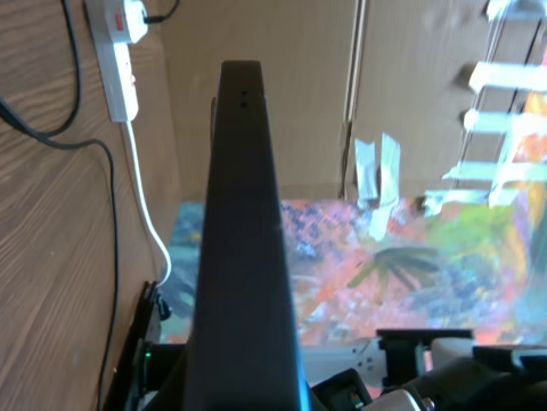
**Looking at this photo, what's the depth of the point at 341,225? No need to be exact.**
112 centimetres

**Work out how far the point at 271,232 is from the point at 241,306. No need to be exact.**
2 centimetres

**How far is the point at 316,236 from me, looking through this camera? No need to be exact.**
114 centimetres

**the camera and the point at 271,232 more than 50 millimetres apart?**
yes

